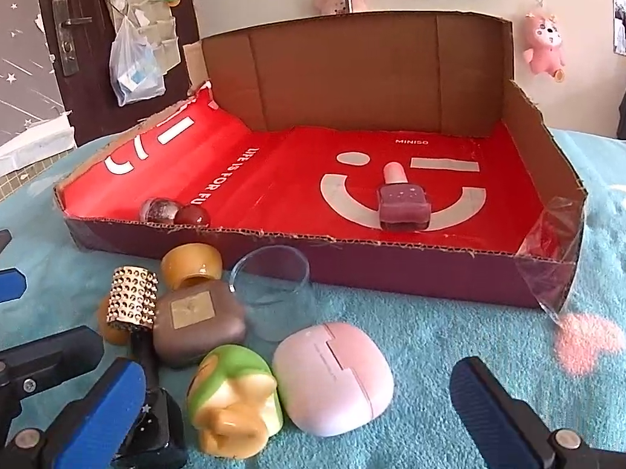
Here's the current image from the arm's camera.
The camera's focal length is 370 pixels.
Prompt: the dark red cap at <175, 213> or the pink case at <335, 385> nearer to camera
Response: The pink case

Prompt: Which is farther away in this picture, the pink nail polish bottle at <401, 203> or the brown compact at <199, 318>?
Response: The pink nail polish bottle

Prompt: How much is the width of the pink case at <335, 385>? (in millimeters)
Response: Approx. 44 mm

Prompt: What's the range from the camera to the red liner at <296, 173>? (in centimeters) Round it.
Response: Approx. 33 cm

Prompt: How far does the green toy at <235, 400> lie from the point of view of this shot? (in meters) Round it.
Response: Approx. 0.13 m

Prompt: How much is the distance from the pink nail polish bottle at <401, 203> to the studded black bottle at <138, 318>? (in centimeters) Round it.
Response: Approx. 17 cm

